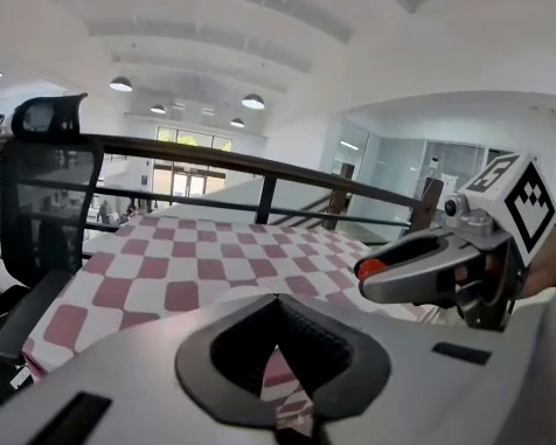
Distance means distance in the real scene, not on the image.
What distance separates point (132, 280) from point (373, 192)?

1202 millimeters

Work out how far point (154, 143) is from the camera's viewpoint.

557 millimeters

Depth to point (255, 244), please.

586 millimeters

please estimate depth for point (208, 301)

313 millimeters

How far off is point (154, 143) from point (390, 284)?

796 millimeters

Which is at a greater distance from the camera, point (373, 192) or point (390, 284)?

point (373, 192)

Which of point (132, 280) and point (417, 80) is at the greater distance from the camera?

point (417, 80)

